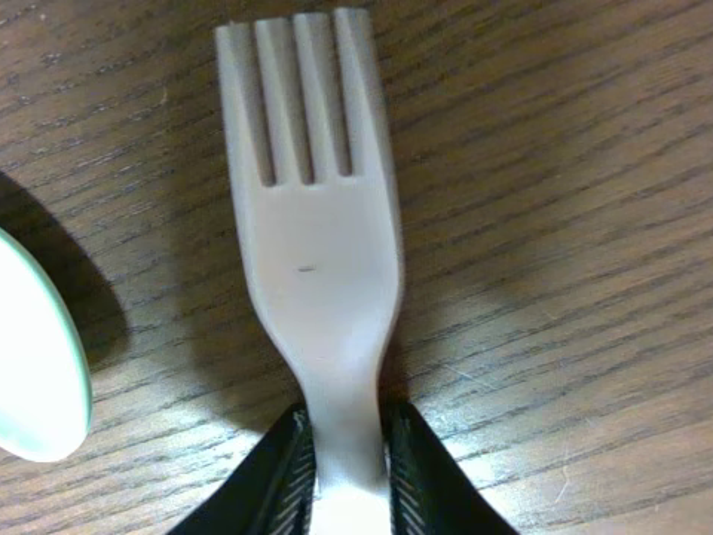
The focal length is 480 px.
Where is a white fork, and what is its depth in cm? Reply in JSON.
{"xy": [317, 210], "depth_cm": 7.3}
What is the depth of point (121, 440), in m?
0.10
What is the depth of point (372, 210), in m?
0.07
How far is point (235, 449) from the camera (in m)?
0.10
